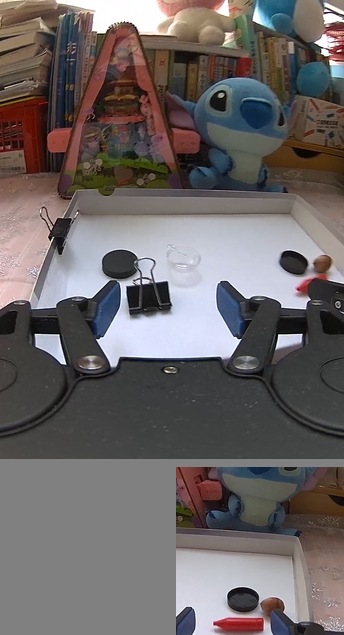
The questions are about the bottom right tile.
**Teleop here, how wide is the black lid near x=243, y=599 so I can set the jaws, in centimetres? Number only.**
3

